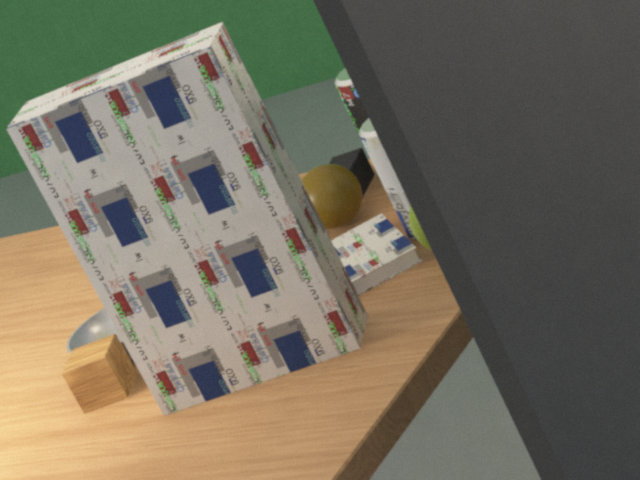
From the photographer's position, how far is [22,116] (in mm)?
1705

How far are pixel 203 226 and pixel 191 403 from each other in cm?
18.0

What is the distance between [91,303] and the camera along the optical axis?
2.159 metres

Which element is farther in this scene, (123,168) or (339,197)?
(339,197)

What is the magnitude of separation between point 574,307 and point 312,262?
1.180ft

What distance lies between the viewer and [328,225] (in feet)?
6.584

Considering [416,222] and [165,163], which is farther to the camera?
[416,222]

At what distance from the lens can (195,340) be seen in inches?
69.19

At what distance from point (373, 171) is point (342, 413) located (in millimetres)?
531

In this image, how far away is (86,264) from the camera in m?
1.740

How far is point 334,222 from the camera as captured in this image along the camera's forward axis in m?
2.002

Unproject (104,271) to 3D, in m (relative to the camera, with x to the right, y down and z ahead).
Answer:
(-0.191, 0.028, 1.740)

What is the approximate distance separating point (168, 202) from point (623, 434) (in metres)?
0.477

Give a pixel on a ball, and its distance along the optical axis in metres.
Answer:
[333,194], 1.988 metres

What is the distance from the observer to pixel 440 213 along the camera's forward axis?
1.286m

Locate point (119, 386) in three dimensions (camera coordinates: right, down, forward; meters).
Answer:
(-0.191, 0.139, 1.869)

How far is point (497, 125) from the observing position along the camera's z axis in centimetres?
135.6

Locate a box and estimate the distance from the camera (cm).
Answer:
(191, 221), 170.7 cm

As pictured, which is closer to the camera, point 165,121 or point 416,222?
point 165,121
